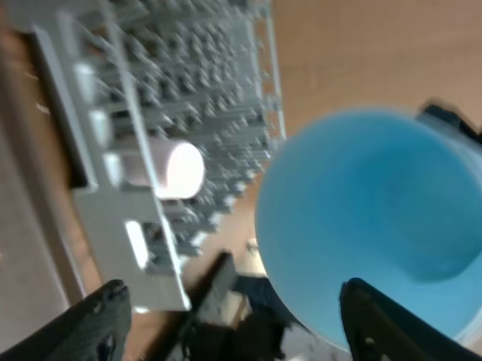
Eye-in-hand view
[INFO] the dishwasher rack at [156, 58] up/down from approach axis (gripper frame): Up by 2.3 centimetres
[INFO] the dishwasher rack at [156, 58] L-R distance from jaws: Left by 10.2 centimetres
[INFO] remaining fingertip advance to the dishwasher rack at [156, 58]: 39.7 centimetres
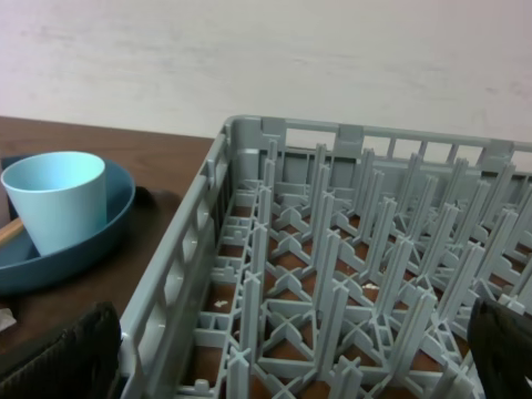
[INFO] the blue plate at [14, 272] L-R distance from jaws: Left by 20.0 centimetres
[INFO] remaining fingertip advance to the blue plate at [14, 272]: 14.2 centimetres
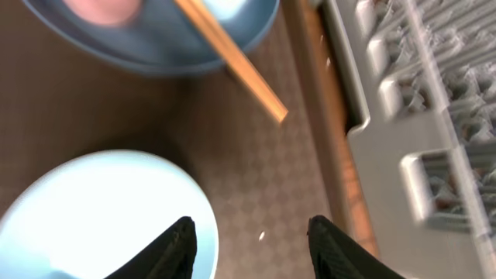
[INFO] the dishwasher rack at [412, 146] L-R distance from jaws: Right by 13.8 centimetres
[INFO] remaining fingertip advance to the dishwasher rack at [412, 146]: 11.6 centimetres
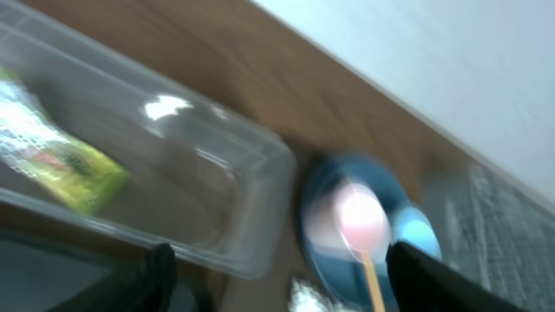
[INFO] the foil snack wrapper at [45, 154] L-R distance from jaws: Left by 21.1 centimetres
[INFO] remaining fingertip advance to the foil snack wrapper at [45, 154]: 15.5 centimetres
